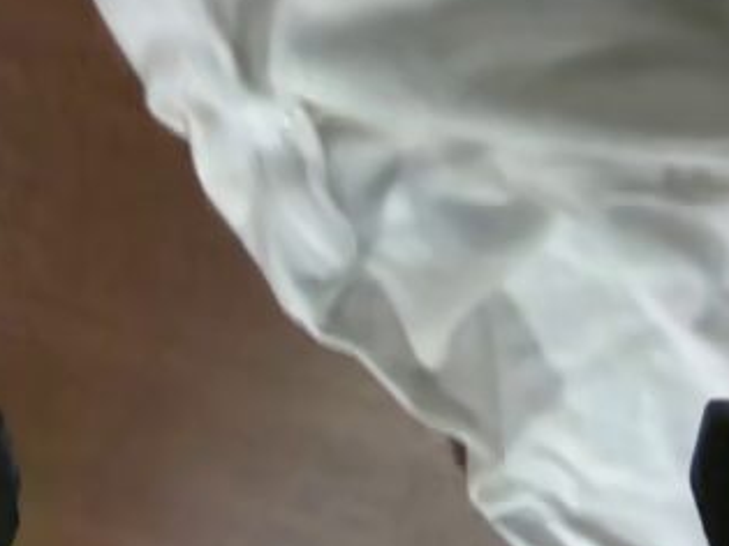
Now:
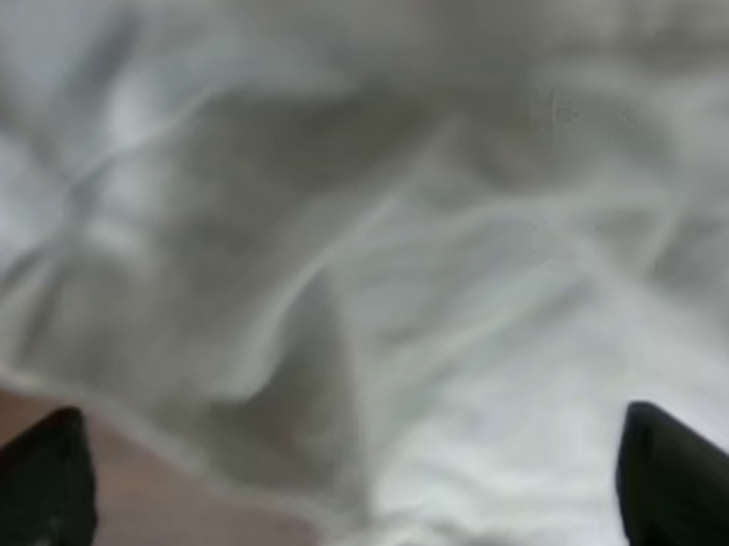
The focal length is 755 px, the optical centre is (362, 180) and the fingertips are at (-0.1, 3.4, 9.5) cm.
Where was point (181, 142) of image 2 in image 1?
[417, 223]
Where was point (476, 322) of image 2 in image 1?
[579, 347]
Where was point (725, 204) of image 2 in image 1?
out of view
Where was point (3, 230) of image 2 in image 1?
[327, 260]
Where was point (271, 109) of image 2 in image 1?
[464, 209]
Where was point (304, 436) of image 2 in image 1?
[466, 405]
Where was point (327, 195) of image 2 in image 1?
[489, 256]
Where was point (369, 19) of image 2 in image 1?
[517, 168]
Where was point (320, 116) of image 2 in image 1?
[489, 214]
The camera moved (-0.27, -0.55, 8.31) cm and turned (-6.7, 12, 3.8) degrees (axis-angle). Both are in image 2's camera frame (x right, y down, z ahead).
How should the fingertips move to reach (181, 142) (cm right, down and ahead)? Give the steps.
Same point in image 1: (417, 223)
Lens distortion: small
Without the rotation = (417, 223) rotated by (6.7, -12, -3.8) degrees = (258, 136)
Shift in x = 258 - 181 = 77 px
Pixels from centre = 258 - 362 = -104 px
Depth = (focal length * move right - pixels from centre * move ahead) / shift = (755 * (-0.27) - (-104) * 8.31) / 77 = (-203.85 - (-864.24)) / 77 = 660.39 / 77 = 8.6 cm
Right of the camera = (x - centre x) * depth / focal length = (181 - 362) * 8.6 / 755 = -2.1 cm
Down from the camera = (y - centre y) * depth / focal length = (142 - 180) * 8.6 / 755 = -0.4 cm
From the fingertips = (right, down, depth) - fingertips = (-2.1, -0.4, 8.6) - (-0.1, 3.4, 9.5) = (-2.0, -3.8, -0.9) cm
Is that point where the fingertips would close? no
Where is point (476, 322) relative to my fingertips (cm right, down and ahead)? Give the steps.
Same point in image 1: (579, 347)
Lens distortion: small
Without the rotation = (579, 347) rotated by (6.7, -12, -3.8) degrees = (420, 243)
Shift in y = 243 - 322 = -79 px
Pixels from centre = 243 - 180 = 63 px
Depth = (focal length * move down - pixels from centre * move ahead) / shift = (755 * (-0.55) - 63 * 8.31) / (-79) = (-415.25 - 523.53) / (-79) = -938.78 / (-79) = 11.9 cm
Right of the camera = (x - centre x) * depth / focal length = (476 - 362) * 11.9 / 755 = 1.8 cm
Down from the camera = (y - centre y) * depth / focal length = (322 - 180) * 11.9 / 755 = 2.2 cm
From the fingertips = (right, down, depth) - fingertips = (1.8, 2.2, 11.9) - (-0.1, 3.4, 9.5) = (1.9, -1.2, 2.4) cm
Is that point where the fingertips would close? no
